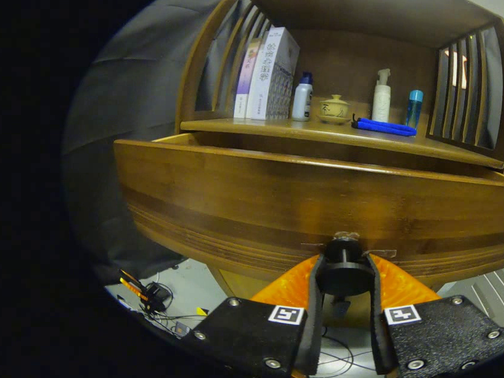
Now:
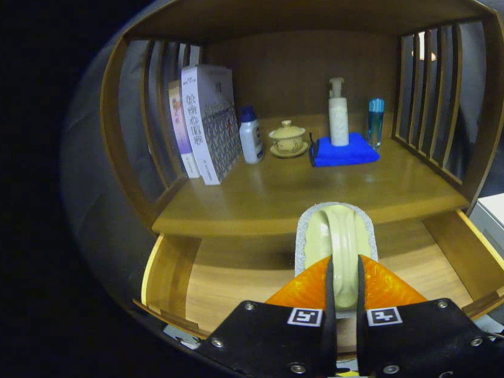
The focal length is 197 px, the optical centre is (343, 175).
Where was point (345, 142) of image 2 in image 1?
[384, 121]
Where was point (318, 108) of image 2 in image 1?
[363, 99]
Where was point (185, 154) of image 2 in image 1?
[240, 95]
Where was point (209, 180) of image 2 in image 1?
[256, 114]
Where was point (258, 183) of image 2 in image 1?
[298, 127]
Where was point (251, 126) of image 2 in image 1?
[307, 87]
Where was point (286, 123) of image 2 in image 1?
[336, 96]
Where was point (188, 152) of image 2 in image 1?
[245, 93]
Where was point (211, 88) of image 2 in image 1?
[286, 49]
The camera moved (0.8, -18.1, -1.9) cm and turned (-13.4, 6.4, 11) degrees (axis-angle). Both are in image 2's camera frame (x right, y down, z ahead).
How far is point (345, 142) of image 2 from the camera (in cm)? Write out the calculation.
In image 1: (384, 121)
Lens distortion: too large to triangulate
Depth by eye: about 44.3 cm
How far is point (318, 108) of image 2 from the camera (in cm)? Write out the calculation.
In image 1: (363, 99)
Lens distortion: too large to triangulate
Depth by eye: about 47.2 cm
